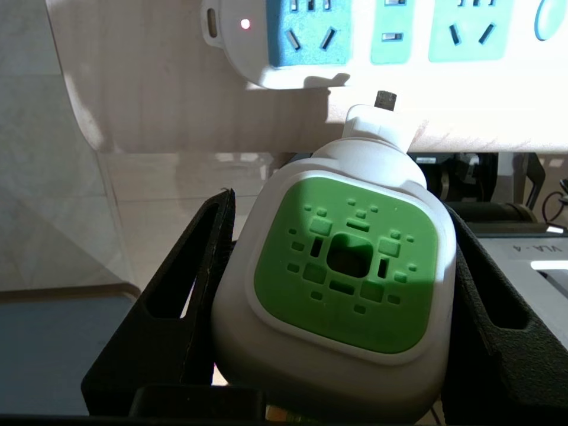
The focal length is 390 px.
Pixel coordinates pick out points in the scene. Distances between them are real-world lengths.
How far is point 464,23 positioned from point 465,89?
50 mm

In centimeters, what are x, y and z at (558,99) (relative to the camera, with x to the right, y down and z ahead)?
(15.1, -6.2, 20.8)

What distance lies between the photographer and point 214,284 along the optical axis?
8.6cm

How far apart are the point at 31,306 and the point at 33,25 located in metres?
0.834

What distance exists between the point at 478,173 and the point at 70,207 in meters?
1.045

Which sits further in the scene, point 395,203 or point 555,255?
point 555,255

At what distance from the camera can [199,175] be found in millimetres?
1070

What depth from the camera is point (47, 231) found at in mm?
1143

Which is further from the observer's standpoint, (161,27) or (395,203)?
(161,27)

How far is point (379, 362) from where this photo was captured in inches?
2.77

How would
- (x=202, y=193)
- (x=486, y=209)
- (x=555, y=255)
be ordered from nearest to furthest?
(x=555, y=255) → (x=486, y=209) → (x=202, y=193)

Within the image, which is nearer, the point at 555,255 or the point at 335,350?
the point at 335,350

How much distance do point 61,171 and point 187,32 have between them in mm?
1025

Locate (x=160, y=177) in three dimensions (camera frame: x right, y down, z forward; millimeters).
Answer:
(-336, -96, 1066)

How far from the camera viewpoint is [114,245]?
118.3cm

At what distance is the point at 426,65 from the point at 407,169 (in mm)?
86

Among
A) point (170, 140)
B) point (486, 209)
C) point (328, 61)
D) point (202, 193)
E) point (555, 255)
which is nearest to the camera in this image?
point (328, 61)

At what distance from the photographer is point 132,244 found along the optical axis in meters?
1.183

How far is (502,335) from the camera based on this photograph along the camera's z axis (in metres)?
0.071

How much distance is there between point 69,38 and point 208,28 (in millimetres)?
64

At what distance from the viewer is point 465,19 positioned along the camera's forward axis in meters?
0.156

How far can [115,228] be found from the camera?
3.767 feet

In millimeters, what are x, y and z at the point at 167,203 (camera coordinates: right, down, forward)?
(-328, -25, 1111)
